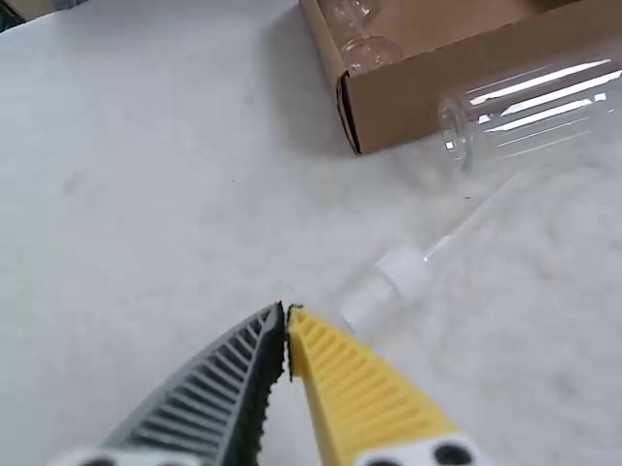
How far away from the viewer does the cardboard box located at (438, 87) sit? Measure in cm. Number only.
Answer:
23.7
Please report the distance between the lens and the spot at pixel (593, 164). Measure in cm. Number only.
Answer:
21.9
How far is the spot at pixel (519, 414) from me, looking through this camera? Measure in cm. Number only.
Answer:
17.3
Depth check: which is nearer the camera, the spot at pixel (425, 42) or the spot at pixel (519, 330)?
Answer:
spot at pixel (519, 330)
So how far away from us is the spot at pixel (126, 139) in this picture? Measure in cm. Number only.
Answer:
33.5
Using depth, how far is the cardboard box located at (438, 87) from the spot at pixel (593, 164)? Measure in cm. Number only.
Answer:
8.6
Given the spot at pixel (77, 65) and the spot at pixel (431, 273), return the one closer to the camera.
Answer:
spot at pixel (431, 273)
Give the 3D distance separating the spot at pixel (425, 42) and the spot at pixel (519, 330). Measure in cm. Number only.
Answer:
21.7
